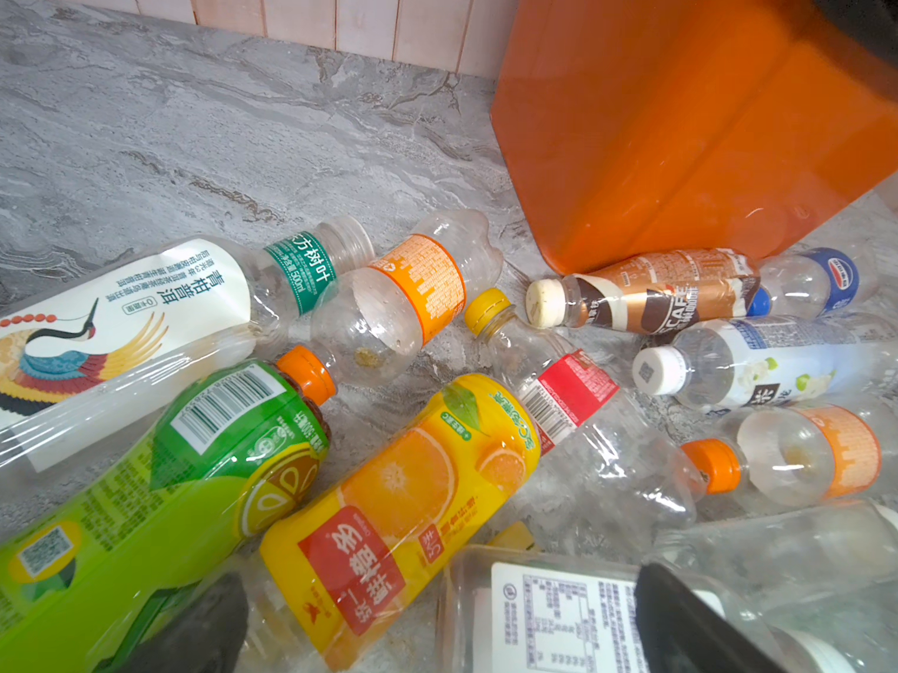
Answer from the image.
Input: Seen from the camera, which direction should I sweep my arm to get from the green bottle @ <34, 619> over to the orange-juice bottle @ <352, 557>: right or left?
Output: right
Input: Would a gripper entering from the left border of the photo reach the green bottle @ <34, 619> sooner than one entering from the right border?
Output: yes
